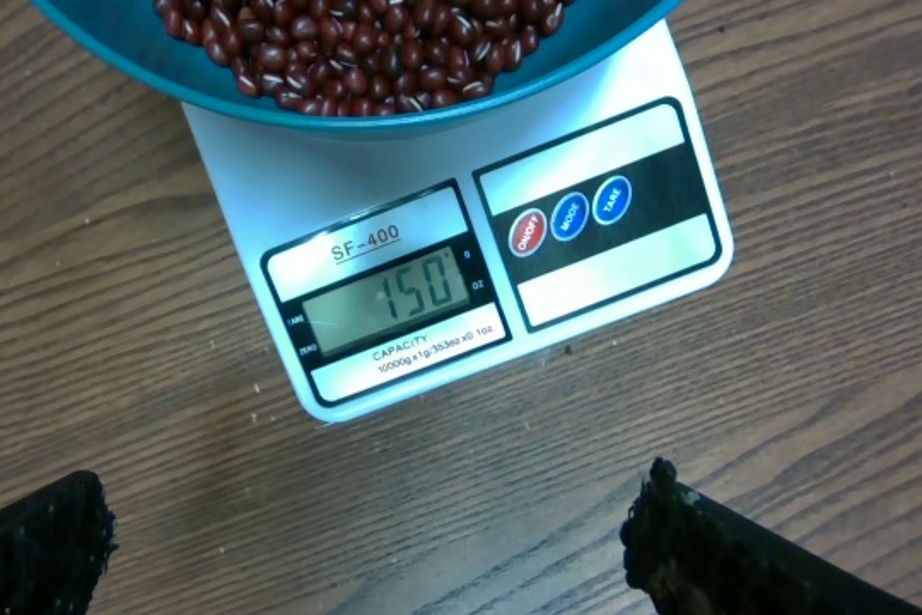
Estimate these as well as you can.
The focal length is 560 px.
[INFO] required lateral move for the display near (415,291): right
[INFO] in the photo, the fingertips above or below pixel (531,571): above
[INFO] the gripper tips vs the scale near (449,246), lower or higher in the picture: lower
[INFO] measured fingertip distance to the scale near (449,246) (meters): 0.102
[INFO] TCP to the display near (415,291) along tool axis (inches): 3.7
